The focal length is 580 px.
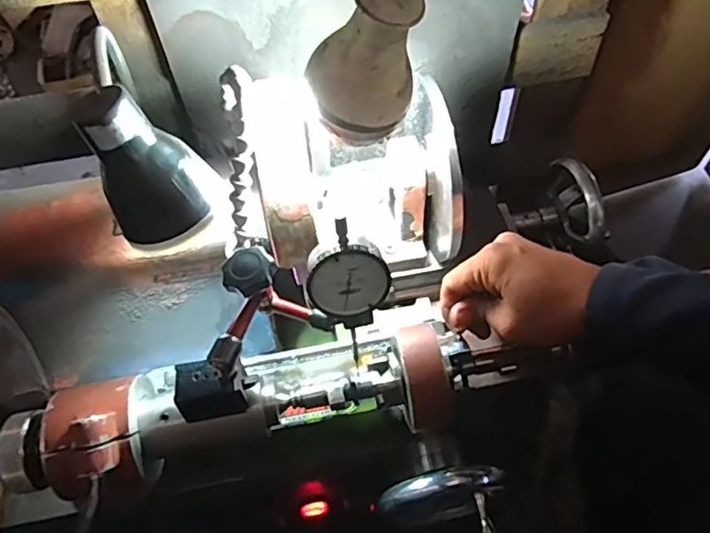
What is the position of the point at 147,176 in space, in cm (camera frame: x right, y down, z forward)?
(-14.4, -6.3, 40.6)

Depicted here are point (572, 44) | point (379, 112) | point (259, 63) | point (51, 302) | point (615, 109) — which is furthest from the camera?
point (615, 109)

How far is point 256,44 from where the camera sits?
0.70 metres

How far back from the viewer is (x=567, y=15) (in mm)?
774

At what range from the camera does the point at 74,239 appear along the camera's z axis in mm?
515

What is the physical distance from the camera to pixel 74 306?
578mm

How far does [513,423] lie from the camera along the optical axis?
906mm

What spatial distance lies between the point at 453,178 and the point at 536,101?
540 mm

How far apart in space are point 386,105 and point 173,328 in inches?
14.41

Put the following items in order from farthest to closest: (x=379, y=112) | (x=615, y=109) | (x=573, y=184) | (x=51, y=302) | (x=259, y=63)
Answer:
1. (x=615, y=109)
2. (x=259, y=63)
3. (x=573, y=184)
4. (x=51, y=302)
5. (x=379, y=112)

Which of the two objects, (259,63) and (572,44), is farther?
(572,44)

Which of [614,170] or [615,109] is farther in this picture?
[614,170]

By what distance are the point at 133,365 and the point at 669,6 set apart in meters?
1.06

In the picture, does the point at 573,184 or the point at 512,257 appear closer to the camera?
the point at 512,257

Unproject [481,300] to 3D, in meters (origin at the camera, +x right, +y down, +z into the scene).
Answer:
(0.097, 0.026, 0.446)

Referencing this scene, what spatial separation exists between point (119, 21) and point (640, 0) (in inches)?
34.40

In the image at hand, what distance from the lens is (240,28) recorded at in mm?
680

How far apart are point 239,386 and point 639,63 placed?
1.12 meters

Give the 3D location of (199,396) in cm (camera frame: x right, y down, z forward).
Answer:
(-10.8, 9.0, 41.0)

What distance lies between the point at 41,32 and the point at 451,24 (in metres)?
1.59

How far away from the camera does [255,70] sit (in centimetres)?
73.0

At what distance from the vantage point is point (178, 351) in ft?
2.08

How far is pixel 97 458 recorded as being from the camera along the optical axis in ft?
1.30
